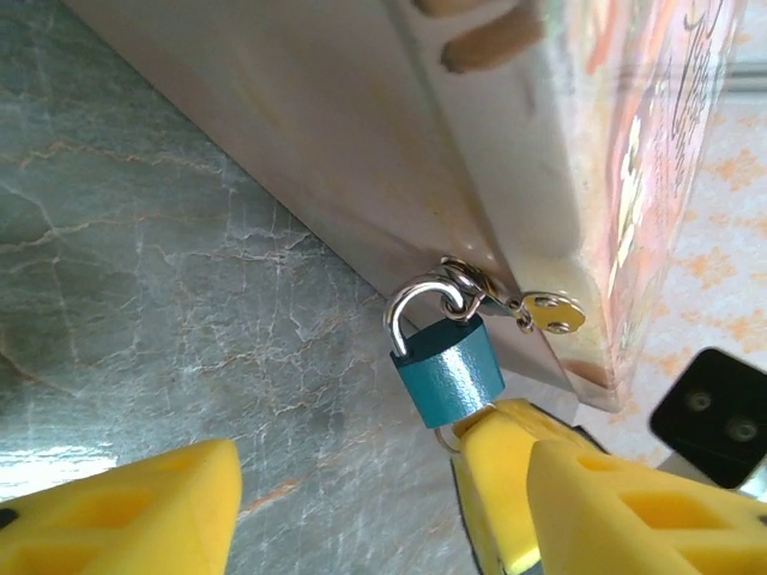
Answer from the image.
What distance is the pink tin box seen at <503, 157> from the robot's fingertips? Reply in plain English.
approx 0.062 m
Tool tip moves 0.01 m along its heading. Still short of the hasp seen at <473, 286> afterwards?
Yes
What lateral and vertical jog brings the TCP onto the line toward the hasp seen at <473, 286>? Reply in plain English.
Adjust 0.021 m right and 0.025 m up.
Is the small blue padlock seen at <446, 365> located on the left relative to the gripper in this image?
No
From where this photo was taken, how far away is the small blue padlock seen at <446, 365>? Reply in plain English.
I'd estimate 0.115 m.
Please report the up or down distance, in the wrist camera image, between the gripper's pointing line and the small blue padlock seen at <446, 365>. Reply in plain English.
Go 0.005 m up.
